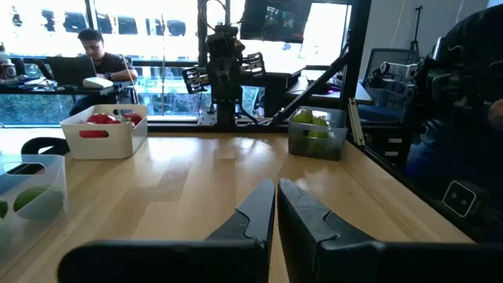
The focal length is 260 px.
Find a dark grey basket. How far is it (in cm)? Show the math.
Position in the image: (324, 148)
Opposite edges: (288, 130), (345, 136)
Apparent size = √((345 − 288)² + (136 − 130)²) = 57 px
Actual size ≈ 13.0 cm
Distance from the camera = focal length × actual size ÷ apparent size = 260 × 13.0 ÷ 57 = 59.3 cm
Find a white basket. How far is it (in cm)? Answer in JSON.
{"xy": [115, 146], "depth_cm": 55.6}
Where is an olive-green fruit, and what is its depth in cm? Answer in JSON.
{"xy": [302, 117], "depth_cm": 65.7}
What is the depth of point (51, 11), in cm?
300.5
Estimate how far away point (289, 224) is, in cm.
7.8
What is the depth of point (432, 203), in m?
0.436
